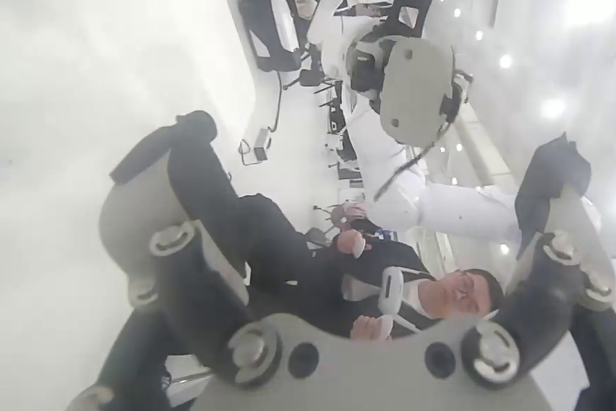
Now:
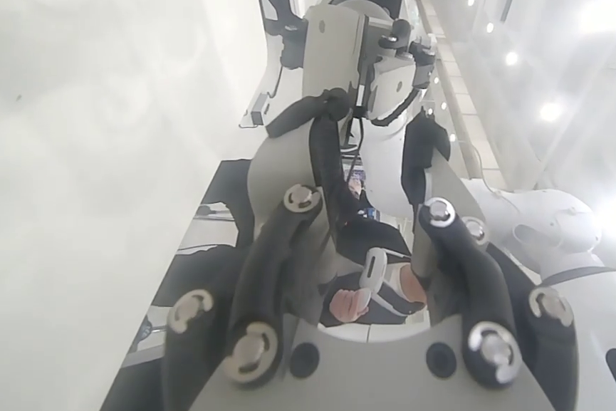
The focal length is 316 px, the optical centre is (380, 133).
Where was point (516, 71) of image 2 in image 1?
[512, 73]
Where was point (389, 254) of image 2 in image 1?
[404, 272]
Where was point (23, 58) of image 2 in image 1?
[26, 130]
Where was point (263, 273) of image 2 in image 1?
moved
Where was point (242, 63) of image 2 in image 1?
[234, 105]
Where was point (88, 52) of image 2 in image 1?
[84, 116]
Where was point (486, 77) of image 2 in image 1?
[484, 83]
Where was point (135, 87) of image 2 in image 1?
[131, 141]
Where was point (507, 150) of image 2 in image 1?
[515, 152]
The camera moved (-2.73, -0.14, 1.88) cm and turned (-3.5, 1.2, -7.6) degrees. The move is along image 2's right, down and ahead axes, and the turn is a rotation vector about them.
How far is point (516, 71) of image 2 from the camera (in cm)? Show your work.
Same point in image 1: (512, 73)
Lens distortion: small
Corrected for the turn = (512, 73) rotated by (3.5, -1.2, 7.6) degrees = (514, 71)
Parallax in x = 514 - 516 = -2 px, too small to triangulate
Estimated depth ~ 571.7 cm
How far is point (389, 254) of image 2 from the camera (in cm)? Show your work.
Same point in image 1: (404, 272)
Lens distortion: small
Corrected for the turn = (404, 272) rotated by (3.5, -1.2, 7.6) degrees = (380, 251)
Parallax in x = 380 - 389 = -9 px, too small to triangulate
Estimated depth ~ 123.2 cm
